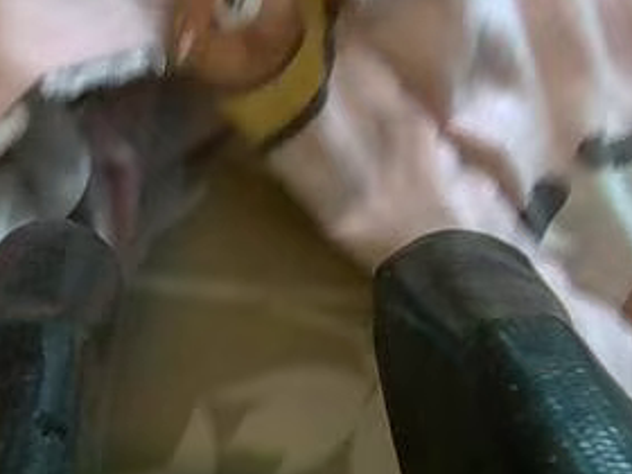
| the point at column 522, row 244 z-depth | 11 in |
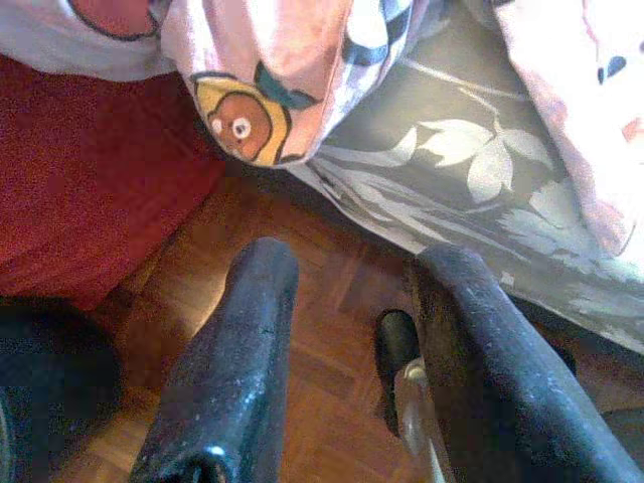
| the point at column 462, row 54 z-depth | 10 in |
